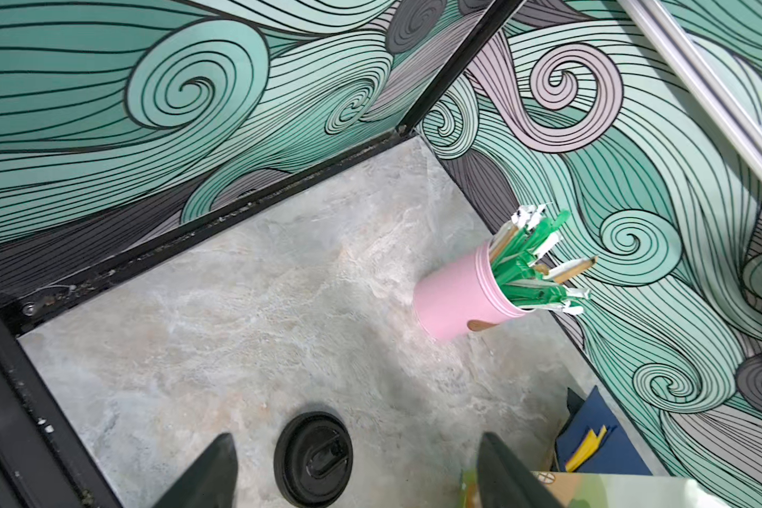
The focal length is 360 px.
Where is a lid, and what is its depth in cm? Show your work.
Position in the image: (313, 455)
Endpoints: (274, 461), (352, 461)
Apparent size = 352 - 274 = 78 px
Physical size ≈ 8.6 cm
Depth = focal length * physical size / apparent size = 360 * 8.6 / 78 = 39.7 cm
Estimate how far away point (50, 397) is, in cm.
32.2
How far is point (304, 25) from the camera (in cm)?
33.6
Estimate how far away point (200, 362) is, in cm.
39.2
